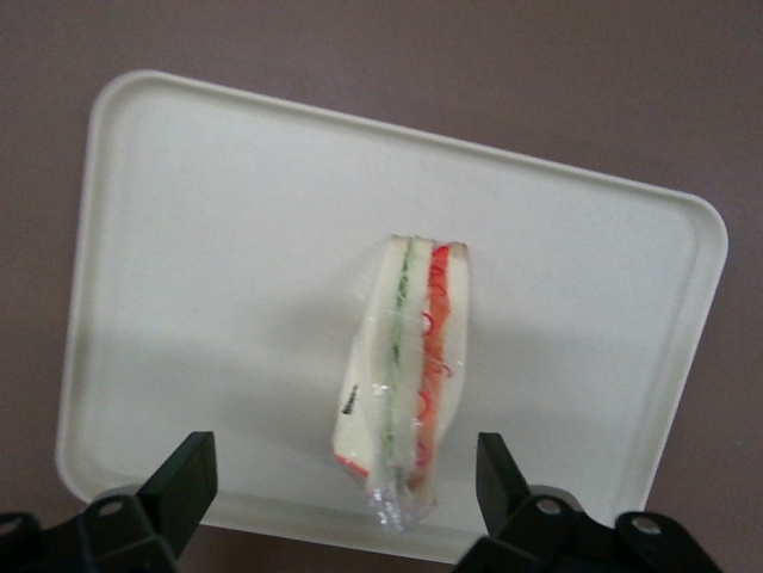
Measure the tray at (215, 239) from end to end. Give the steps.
True size ~ 39.1 cm
Opposite edges: (74, 276), (675, 411)
Apparent size = sqrt((675 - 74)**2 + (411 - 276)**2) = 616 px
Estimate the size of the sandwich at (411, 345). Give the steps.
True size ~ 14.5 cm
Opposite edges: (374, 505), (436, 242)
Apparent size = sqrt((436 - 374)**2 + (505 - 242)**2) = 270 px
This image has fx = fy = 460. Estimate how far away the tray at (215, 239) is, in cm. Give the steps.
Depth = focal length * true size / apparent size = 460 * 39.1 / 616 = 29.2 cm
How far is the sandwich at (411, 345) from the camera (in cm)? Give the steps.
Depth = focal length * true size / apparent size = 460 * 14.5 / 270 = 24.7 cm
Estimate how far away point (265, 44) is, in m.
0.259
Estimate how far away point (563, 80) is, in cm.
27.0
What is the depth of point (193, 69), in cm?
25.9
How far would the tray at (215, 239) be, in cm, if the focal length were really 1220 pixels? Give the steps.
Depth = focal length * true size / apparent size = 1220 * 39.1 / 616 = 77.4 cm
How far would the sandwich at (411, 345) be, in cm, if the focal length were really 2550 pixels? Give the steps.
Depth = focal length * true size / apparent size = 2550 * 14.5 / 270 = 136.9 cm
